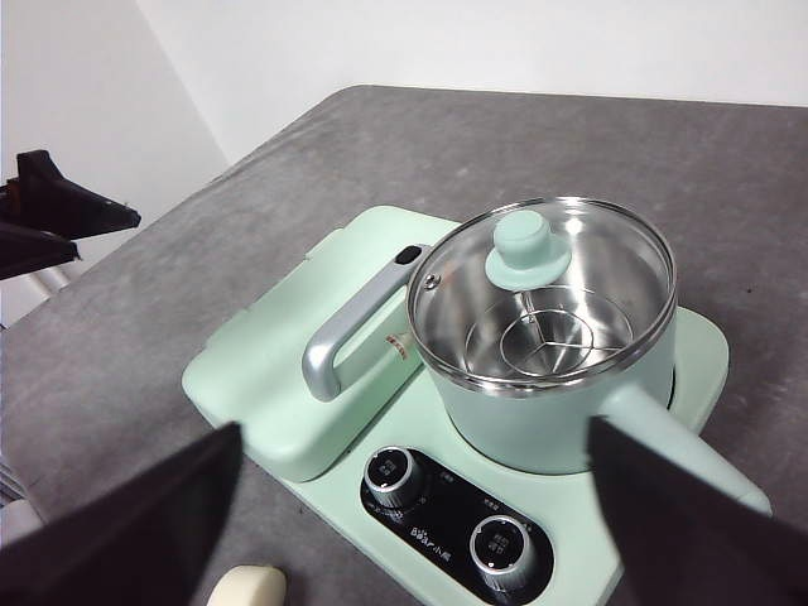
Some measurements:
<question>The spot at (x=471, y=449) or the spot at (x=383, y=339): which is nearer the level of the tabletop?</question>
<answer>The spot at (x=471, y=449) is lower.</answer>
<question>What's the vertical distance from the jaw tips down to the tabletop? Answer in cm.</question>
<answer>The tips are 27.2 cm up.</answer>
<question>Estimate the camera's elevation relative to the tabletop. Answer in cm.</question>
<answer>The camera is at 37.3 cm.</answer>
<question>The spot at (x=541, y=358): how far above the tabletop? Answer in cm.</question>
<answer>Its height is 9.4 cm.</answer>
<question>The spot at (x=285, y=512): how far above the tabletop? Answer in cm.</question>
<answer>Its height is 0.0 cm.</answer>
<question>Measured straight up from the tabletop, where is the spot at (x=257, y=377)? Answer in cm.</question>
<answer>Its height is 8.8 cm.</answer>
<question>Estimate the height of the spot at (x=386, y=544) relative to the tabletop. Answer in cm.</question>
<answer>It's 5.5 cm up.</answer>
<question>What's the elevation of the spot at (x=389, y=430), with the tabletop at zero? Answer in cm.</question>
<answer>It's 5.4 cm up.</answer>
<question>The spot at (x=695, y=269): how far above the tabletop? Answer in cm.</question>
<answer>It's 0.0 cm up.</answer>
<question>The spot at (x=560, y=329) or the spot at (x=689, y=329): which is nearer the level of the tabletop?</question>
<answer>The spot at (x=689, y=329) is lower.</answer>
